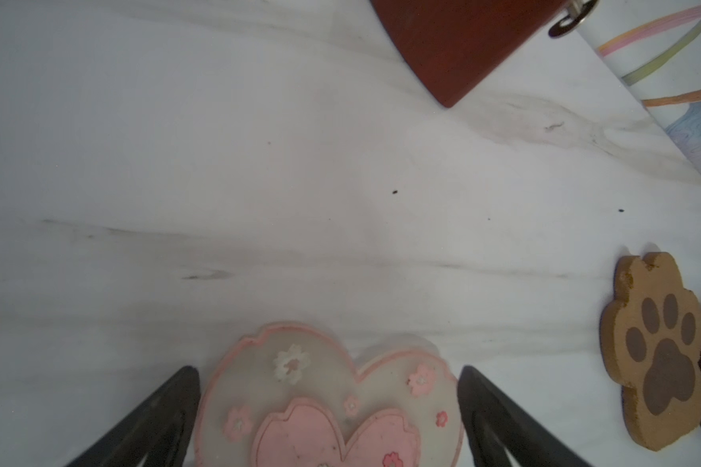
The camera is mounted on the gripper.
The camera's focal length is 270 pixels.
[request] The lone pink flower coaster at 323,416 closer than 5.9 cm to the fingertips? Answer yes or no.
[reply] yes
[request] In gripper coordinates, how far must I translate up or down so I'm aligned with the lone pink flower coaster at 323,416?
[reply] down: 2.7 cm
